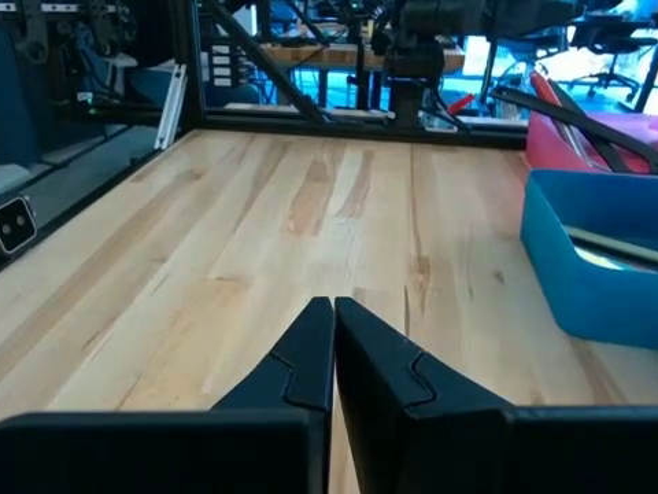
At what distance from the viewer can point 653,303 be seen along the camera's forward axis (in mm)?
308

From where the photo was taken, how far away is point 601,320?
324mm

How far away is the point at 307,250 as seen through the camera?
438 millimetres

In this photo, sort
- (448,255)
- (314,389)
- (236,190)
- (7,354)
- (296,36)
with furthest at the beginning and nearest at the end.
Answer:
(296,36)
(236,190)
(448,255)
(7,354)
(314,389)

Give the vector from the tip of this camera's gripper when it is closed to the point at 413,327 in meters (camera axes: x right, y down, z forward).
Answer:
(0.061, 0.044, 0.238)

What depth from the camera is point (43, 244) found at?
1.401ft

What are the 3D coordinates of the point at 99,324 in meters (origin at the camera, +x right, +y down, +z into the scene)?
(-0.177, 0.060, 0.333)

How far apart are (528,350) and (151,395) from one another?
0.263 meters

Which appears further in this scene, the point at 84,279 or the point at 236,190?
the point at 236,190

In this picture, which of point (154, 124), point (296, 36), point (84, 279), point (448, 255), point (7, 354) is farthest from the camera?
point (296, 36)

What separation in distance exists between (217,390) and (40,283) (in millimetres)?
208

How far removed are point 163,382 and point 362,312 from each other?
0.772 ft

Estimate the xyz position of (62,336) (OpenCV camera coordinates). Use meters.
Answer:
(-0.199, 0.067, 0.319)

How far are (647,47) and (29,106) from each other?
4724mm

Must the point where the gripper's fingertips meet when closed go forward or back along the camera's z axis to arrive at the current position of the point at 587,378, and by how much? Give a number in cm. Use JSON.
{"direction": "forward", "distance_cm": 20.1}

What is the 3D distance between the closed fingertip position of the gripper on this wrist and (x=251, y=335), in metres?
0.235

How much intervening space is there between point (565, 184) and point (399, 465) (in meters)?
0.458

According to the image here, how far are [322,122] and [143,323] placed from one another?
19.91 inches

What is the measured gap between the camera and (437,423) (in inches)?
2.14

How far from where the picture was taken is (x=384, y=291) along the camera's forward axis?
15.24 inches

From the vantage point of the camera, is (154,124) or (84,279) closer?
(84,279)

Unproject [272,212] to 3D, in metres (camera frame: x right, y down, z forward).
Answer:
(-0.065, -0.040, 0.506)

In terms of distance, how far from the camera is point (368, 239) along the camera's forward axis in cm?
46.1

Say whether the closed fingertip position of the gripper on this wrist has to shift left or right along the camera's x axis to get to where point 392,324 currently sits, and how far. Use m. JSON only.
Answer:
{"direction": "right", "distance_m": 0.046}

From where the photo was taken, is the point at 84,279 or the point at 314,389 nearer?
the point at 314,389

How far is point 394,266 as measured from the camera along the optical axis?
420mm

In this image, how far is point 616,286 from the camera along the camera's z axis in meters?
0.305
